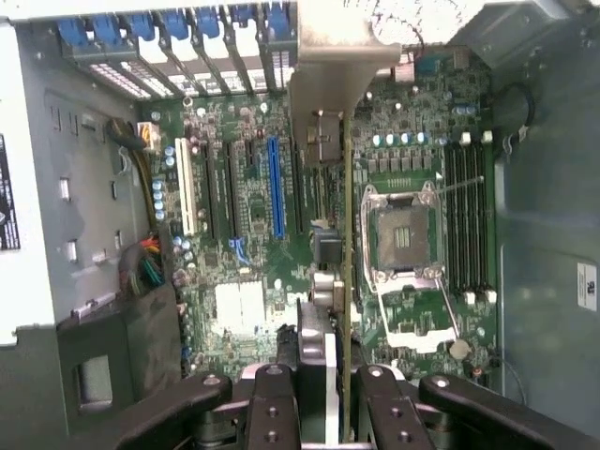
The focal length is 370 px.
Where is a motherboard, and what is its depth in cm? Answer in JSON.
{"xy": [242, 201], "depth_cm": 34.5}
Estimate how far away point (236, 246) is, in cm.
34.0
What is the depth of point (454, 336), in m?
0.312
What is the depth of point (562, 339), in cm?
26.9
